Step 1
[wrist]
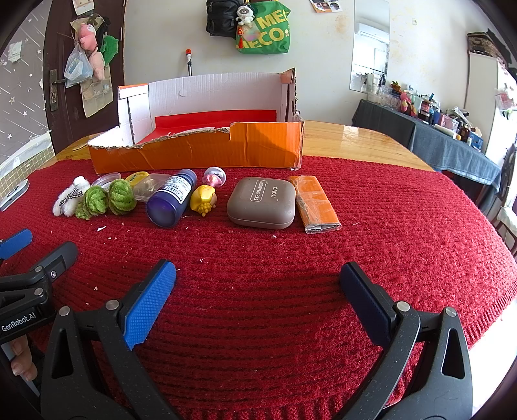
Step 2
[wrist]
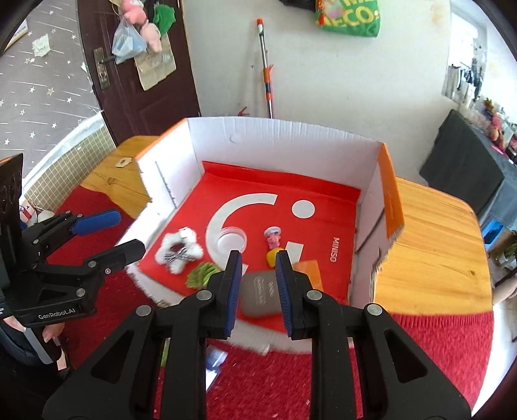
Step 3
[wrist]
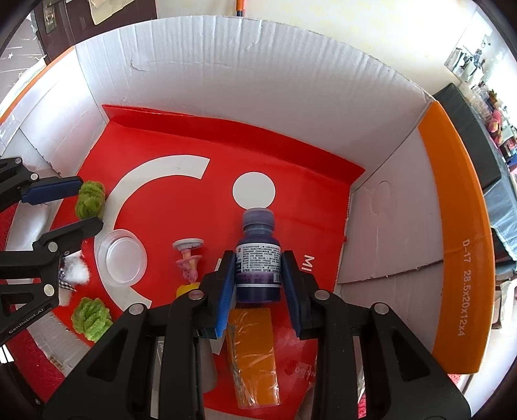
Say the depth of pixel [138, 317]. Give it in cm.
From the lens, pixel [138, 317] is about 6.3 cm away.
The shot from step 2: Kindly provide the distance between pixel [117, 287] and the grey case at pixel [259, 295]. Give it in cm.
The direct distance between pixel [117, 287] and the grey case at pixel [259, 295] works out to 19.9 cm.
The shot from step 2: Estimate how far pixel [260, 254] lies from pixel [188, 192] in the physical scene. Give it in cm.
Measured point to point, pixel [188, 192] and pixel [260, 254] are 15.9 cm apart.
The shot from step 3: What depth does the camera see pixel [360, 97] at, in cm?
From the lens, pixel [360, 97] is about 10.7 cm away.
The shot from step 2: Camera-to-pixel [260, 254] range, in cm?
Seen from the camera, pixel [260, 254] lies at a depth of 23.3 cm.
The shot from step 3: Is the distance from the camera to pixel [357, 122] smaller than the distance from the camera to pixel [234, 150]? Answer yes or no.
Yes
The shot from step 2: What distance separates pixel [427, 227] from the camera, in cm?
Pixel [427, 227] is at a depth of 22.8 cm.
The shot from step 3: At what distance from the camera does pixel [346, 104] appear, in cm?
From where the picture was taken, pixel [346, 104] is about 11.6 cm away.
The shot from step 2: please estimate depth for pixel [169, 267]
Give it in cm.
Pixel [169, 267] appears at a camera distance of 21.5 cm.
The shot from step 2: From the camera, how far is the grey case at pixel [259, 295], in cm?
The depth of the grey case at pixel [259, 295] is 18.4 cm.
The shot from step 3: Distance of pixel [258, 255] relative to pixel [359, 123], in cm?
The Euclidean distance from pixel [359, 123] to pixel [258, 255] measures 12.3 cm.
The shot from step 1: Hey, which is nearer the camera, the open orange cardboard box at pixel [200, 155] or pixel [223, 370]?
In the depth comparison of the open orange cardboard box at pixel [200, 155] and pixel [223, 370], the closer one is pixel [223, 370].
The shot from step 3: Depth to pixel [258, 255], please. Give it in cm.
The camera depth at pixel [258, 255] is 11.8 cm.
